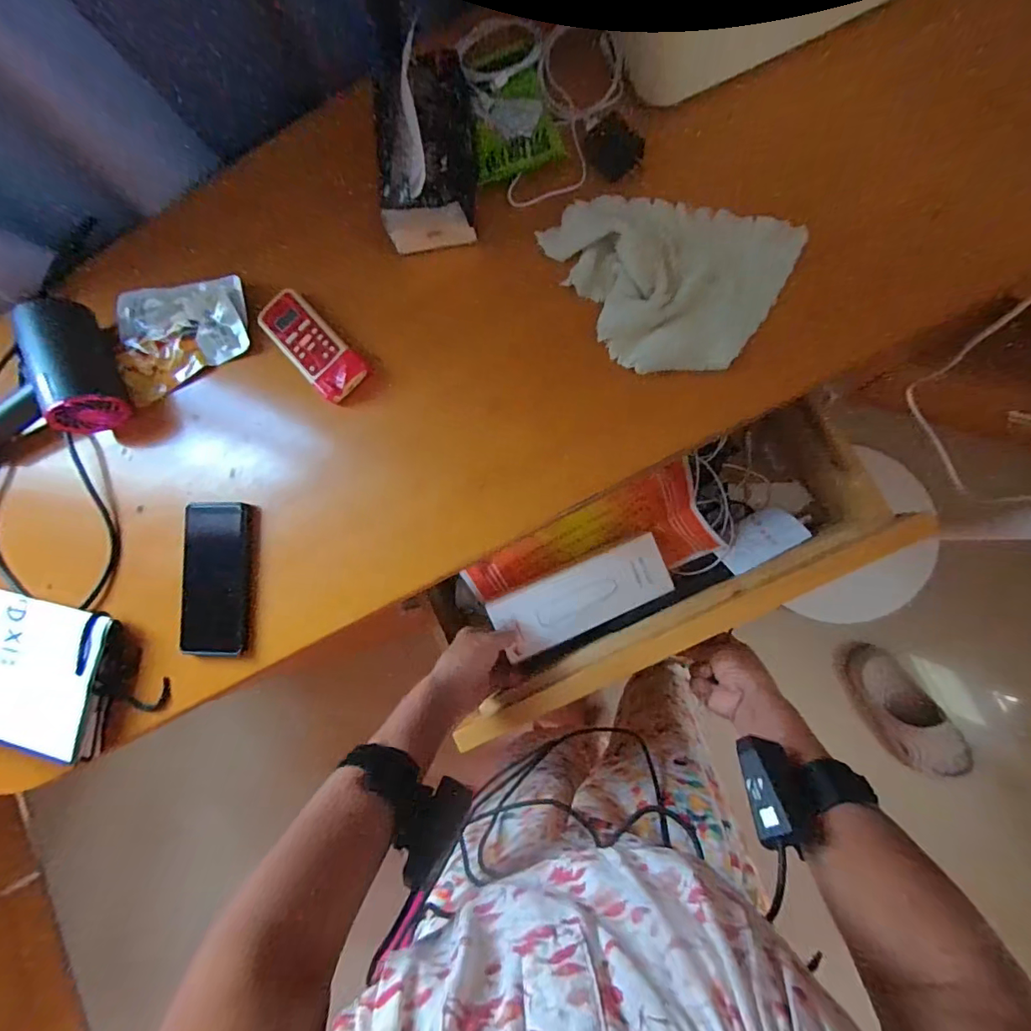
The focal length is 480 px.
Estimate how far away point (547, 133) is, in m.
0.47
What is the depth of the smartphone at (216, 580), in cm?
51.8
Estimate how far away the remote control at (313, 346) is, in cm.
51.3
